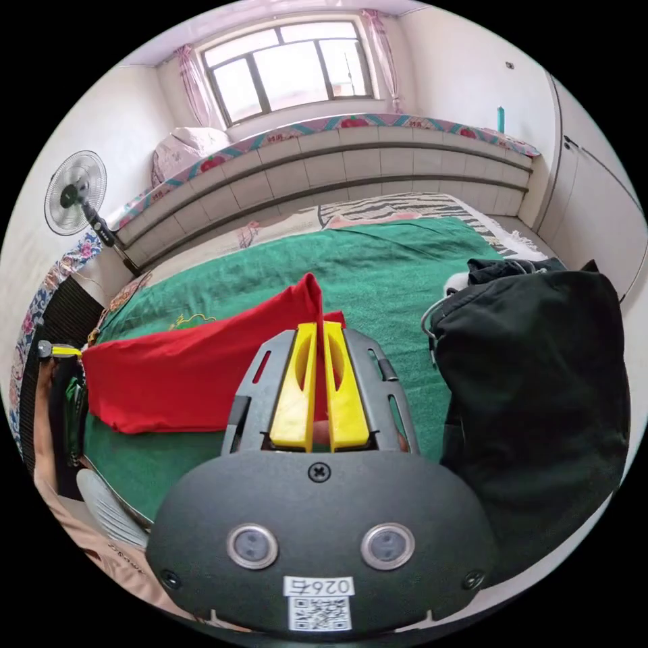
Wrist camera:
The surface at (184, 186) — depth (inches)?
It's 36.3 in away.

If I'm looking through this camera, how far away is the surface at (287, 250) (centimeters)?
It's about 56.4 cm away.

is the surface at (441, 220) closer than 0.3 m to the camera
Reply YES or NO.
NO

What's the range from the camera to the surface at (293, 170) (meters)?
About 1.048 m.

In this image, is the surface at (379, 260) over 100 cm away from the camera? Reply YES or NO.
NO

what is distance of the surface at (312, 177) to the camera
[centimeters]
I'd say 111.2 cm.

